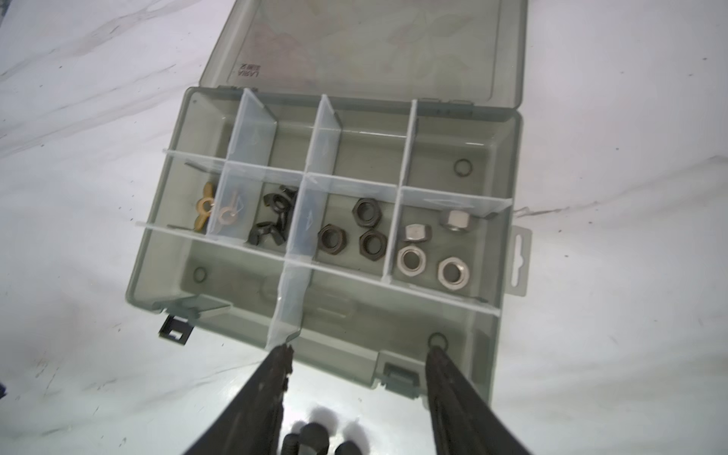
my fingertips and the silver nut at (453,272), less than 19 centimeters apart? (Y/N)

Y

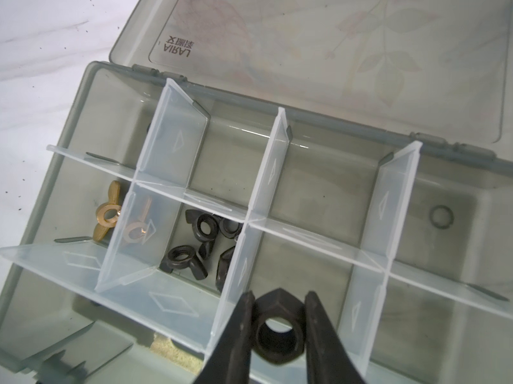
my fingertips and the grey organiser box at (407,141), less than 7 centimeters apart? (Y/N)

N

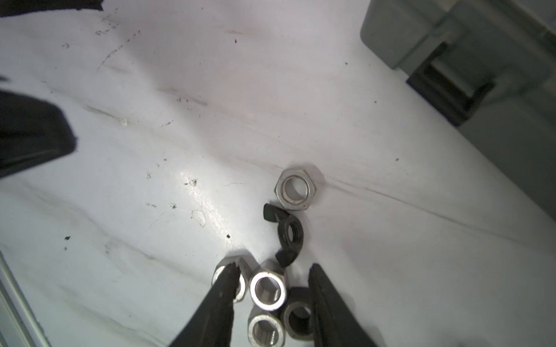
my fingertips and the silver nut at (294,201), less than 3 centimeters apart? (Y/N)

N

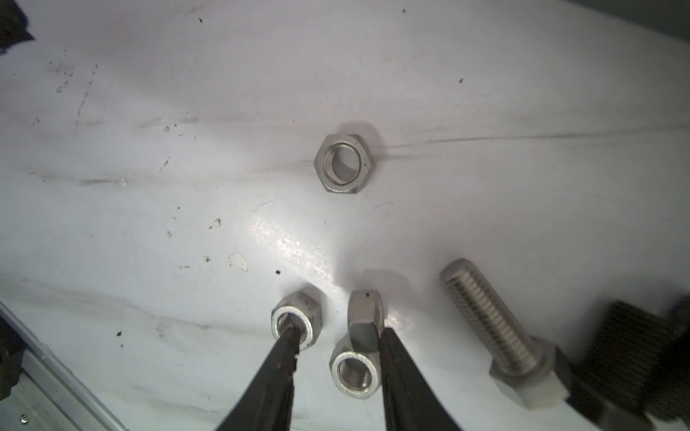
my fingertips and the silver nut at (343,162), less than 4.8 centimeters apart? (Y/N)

N

